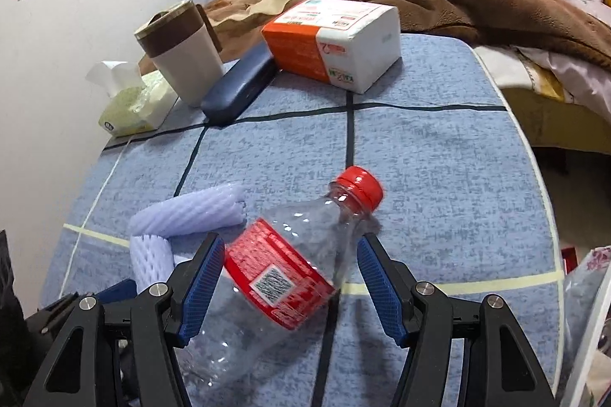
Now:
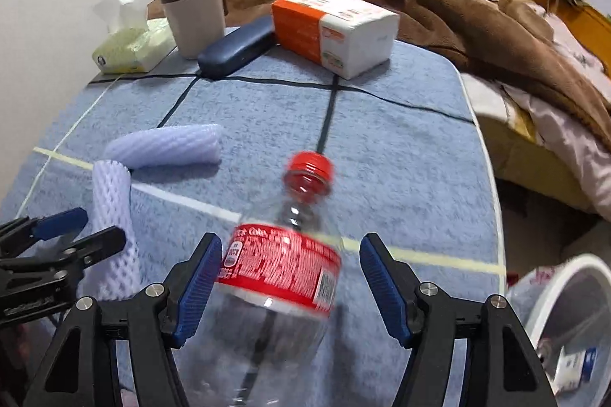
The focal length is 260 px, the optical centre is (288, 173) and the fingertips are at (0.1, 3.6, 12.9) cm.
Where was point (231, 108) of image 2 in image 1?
[246, 156]
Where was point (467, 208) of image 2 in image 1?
[516, 214]
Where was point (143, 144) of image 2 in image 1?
[163, 216]
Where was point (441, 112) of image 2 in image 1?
[469, 106]
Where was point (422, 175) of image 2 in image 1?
[463, 189]
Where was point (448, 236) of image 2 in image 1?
[500, 255]
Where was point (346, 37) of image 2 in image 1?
[348, 48]
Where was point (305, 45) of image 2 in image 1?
[309, 66]
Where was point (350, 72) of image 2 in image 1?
[362, 85]
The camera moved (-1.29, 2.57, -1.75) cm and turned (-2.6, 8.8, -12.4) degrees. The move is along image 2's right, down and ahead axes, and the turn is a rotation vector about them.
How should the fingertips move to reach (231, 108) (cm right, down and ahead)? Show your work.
In image 1: (246, 156)
Lens distortion: too large to triangulate
Estimated depth ≈ 24.3 cm
Right of the camera ≈ -5.5 cm
Down from the camera ≈ -6.3 cm
From the fingertips = (right, down, depth) − fingertips = (-5.5, -6.3, 24.3) − (0.1, 3.6, 12.9) = (-5.6, -9.9, 11.4) cm
Is that point where the fingertips would close? no
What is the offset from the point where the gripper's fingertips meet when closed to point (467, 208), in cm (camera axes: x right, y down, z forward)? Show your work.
In image 1: (516, 214)
Lens distortion: too large to triangulate
Estimated depth ≈ 16.3 cm
Right of the camera ≈ 13.8 cm
Down from the camera ≈ 2.6 cm
From the fingertips = (right, down, depth) − fingertips = (13.8, 2.6, 16.3) − (0.1, 3.6, 12.9) = (13.7, -1.0, 3.4) cm
Is that point where the fingertips would close? no
